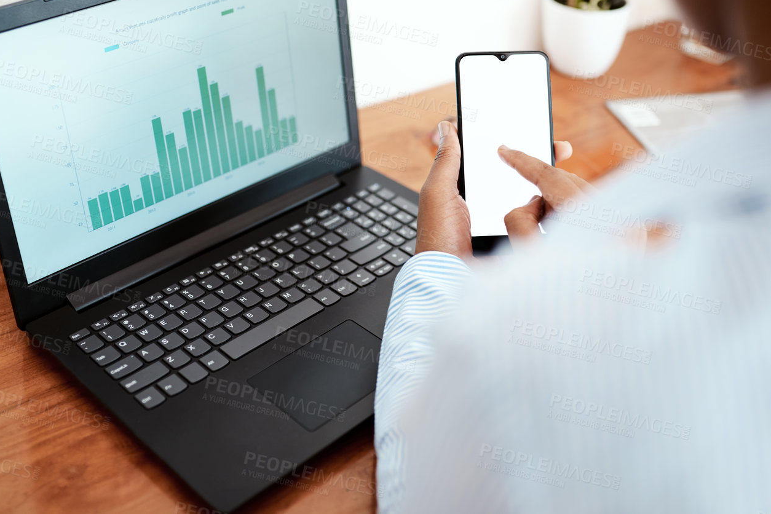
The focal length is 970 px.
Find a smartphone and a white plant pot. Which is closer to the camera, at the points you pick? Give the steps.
Smartphone: pixel (494, 123), depth ≈ 82.0 cm
White plant pot: pixel (581, 37), depth ≈ 107.3 cm
Depths: 82.0 < 107.3
Closer to the camera: smartphone
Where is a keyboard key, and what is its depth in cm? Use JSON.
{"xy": [270, 329], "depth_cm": 71.8}
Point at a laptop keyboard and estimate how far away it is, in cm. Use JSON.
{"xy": [252, 296], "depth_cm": 74.7}
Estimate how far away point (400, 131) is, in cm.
101.6
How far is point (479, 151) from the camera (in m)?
0.81
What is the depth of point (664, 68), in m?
1.14
